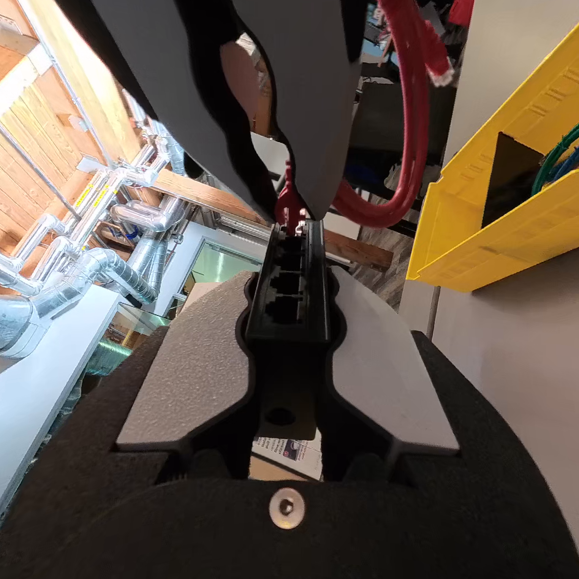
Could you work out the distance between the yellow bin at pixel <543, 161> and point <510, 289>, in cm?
18 cm
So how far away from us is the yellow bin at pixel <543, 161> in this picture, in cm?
43 cm
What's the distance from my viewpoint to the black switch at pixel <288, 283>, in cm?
11 cm
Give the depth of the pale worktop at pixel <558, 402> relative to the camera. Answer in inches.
12 in
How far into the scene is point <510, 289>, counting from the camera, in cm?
42 cm
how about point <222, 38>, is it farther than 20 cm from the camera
No
